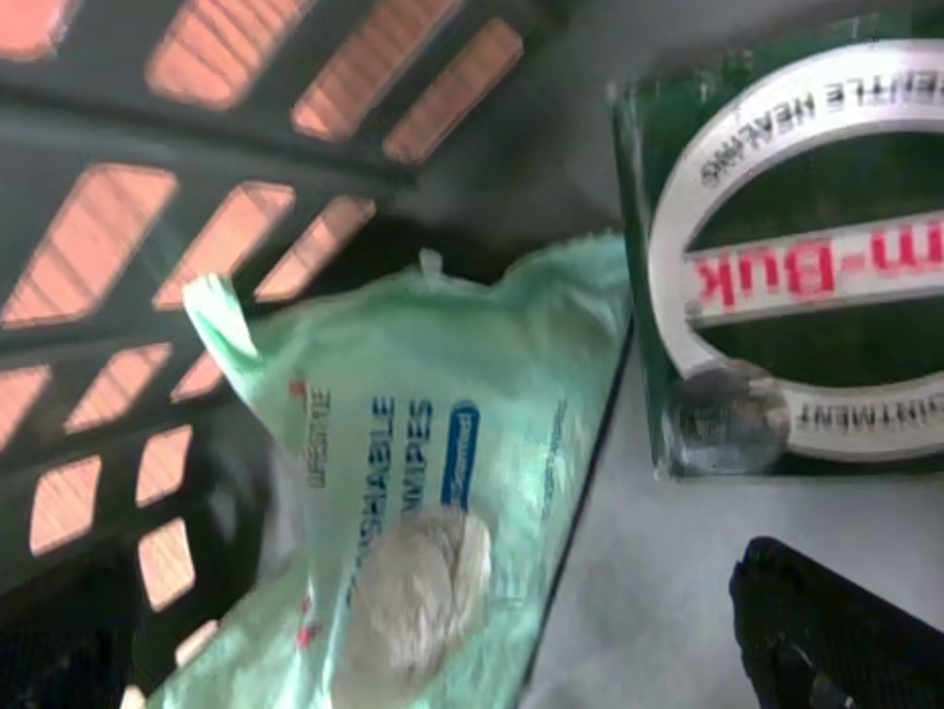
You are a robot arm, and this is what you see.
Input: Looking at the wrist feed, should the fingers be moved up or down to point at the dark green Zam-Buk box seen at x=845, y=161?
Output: In the picture, up.
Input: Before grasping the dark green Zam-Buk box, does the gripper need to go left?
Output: No
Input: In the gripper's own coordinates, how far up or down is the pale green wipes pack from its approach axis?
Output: Offset is 2.3 cm up.
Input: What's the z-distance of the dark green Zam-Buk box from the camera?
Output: It's roughly 8.7 cm from the lens.
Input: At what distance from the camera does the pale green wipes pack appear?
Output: Approximately 9.9 cm.
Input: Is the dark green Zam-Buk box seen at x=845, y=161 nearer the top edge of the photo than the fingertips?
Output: Yes.
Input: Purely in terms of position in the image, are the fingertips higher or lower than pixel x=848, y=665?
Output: The fingertips are higher in the image.
